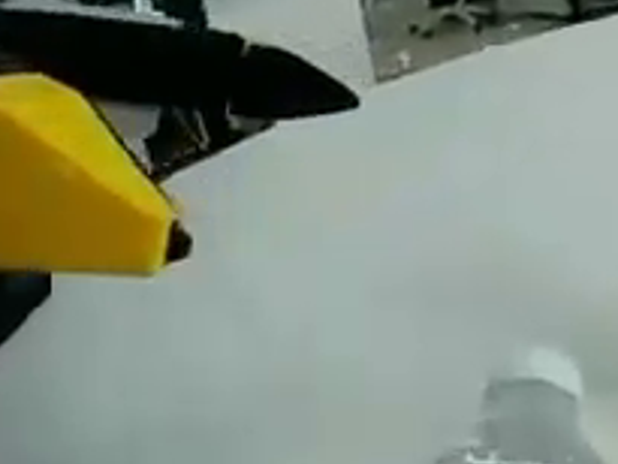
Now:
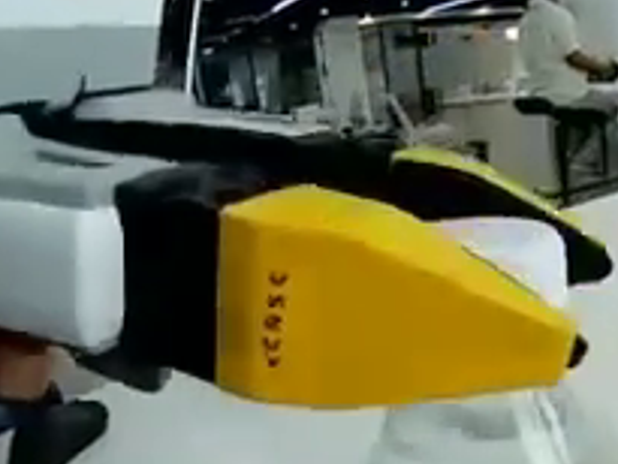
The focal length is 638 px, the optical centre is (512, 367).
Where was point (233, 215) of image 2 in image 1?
moved
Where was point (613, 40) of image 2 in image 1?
out of view
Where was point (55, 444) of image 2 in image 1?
out of view
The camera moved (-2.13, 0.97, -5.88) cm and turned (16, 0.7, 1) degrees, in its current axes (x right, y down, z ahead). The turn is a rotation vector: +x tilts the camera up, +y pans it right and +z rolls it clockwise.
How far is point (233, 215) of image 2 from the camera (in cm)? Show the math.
In image 1: it moved, so can't triangulate
Estimated depth ≈ 7.4 cm
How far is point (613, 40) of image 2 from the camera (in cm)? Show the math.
In image 1: out of view, so can't triangulate
Estimated depth ≈ 484.8 cm
